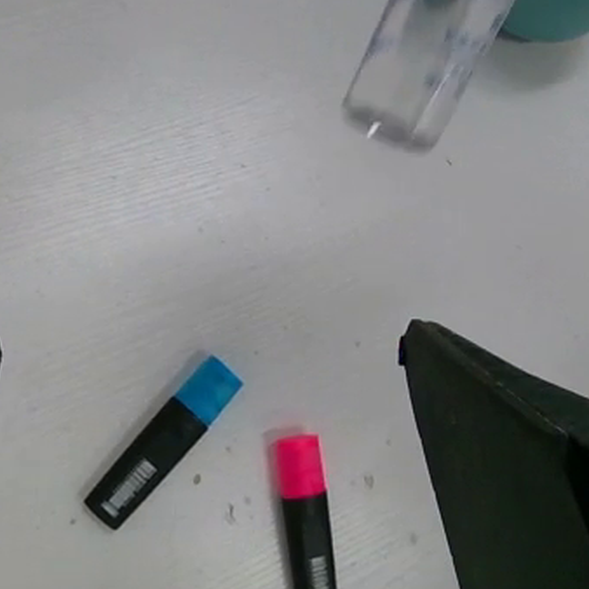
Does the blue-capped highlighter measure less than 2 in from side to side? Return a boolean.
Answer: true
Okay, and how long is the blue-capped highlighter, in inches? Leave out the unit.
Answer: 4.1
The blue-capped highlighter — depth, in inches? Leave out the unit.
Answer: 14.6
